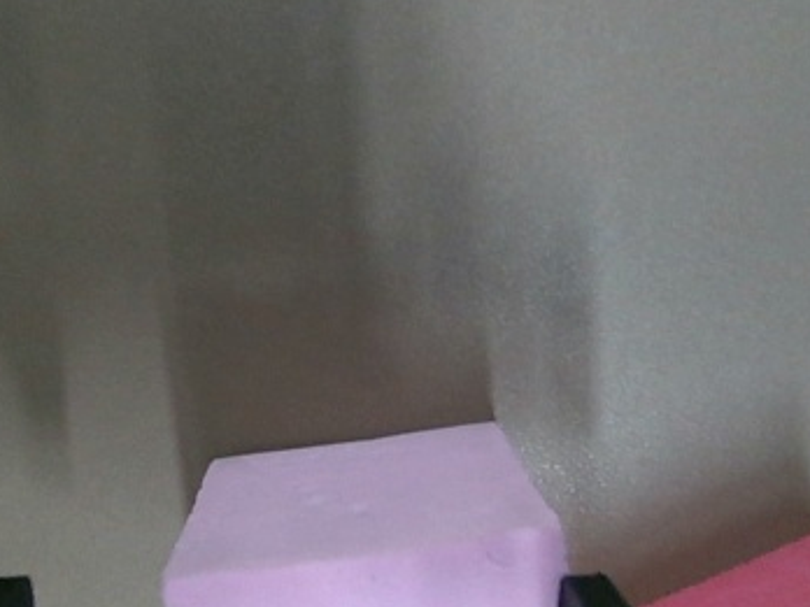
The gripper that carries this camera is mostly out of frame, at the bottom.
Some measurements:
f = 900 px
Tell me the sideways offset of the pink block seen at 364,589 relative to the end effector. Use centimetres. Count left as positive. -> -1.1
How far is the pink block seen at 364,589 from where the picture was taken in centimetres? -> 13.2
